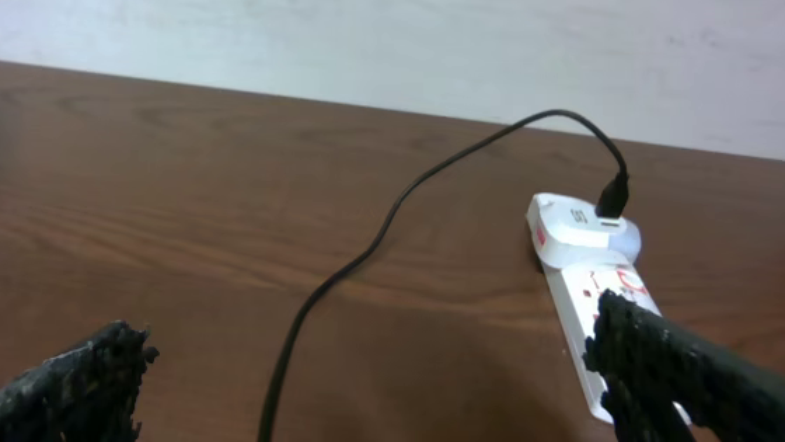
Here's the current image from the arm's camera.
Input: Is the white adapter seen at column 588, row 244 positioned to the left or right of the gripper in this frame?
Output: right
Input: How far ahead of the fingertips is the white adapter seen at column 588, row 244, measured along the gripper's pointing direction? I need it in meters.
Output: 0.201 metres
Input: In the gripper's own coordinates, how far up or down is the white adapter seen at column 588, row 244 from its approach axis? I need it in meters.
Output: down: 0.097 metres
